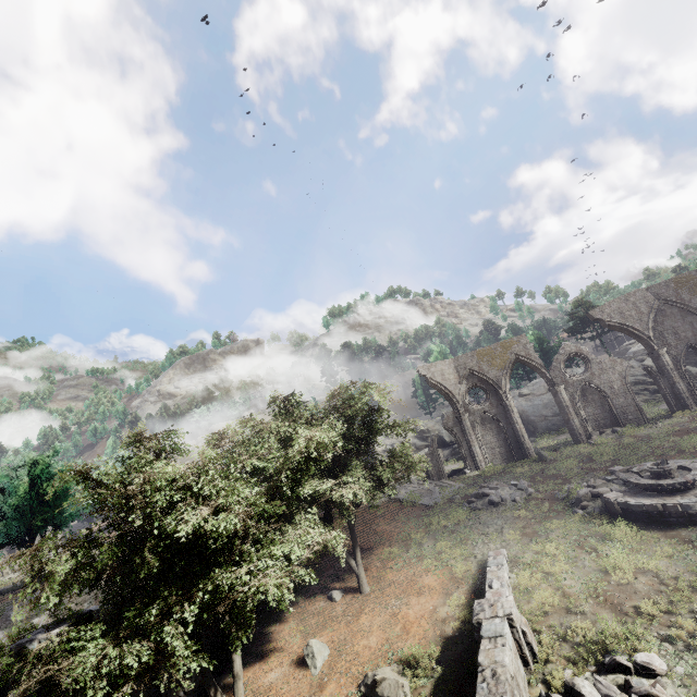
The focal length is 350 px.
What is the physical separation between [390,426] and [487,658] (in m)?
11.2

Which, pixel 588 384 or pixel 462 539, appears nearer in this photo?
pixel 462 539

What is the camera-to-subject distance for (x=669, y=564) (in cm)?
1250

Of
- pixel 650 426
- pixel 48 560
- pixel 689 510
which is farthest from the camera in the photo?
pixel 650 426

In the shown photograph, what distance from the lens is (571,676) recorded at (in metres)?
9.64

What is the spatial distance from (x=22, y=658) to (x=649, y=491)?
928 inches

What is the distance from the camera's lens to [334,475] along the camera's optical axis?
15.9 metres

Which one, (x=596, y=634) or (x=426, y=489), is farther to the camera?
(x=426, y=489)

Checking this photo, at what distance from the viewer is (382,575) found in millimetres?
17578

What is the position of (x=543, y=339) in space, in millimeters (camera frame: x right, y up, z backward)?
(29993, 1420, -53469)

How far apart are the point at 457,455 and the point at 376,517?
1954 cm

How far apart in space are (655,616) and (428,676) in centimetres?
718

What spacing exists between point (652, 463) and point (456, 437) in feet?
45.9

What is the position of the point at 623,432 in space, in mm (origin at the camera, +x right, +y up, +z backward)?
(20269, -6221, -25688)

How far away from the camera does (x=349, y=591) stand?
55.8 ft

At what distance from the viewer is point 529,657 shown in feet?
34.3

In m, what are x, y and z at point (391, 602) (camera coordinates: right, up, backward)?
(1.88, -11.14, -15.27)

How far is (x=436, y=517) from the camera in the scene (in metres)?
21.5

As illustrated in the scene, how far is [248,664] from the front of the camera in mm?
14102

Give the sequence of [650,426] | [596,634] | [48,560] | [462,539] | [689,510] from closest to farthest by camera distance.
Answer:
[48,560] < [596,634] < [689,510] < [462,539] < [650,426]

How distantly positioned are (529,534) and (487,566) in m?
3.98

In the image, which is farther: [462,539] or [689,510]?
[462,539]

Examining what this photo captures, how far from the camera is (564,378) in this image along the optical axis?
28.7 metres
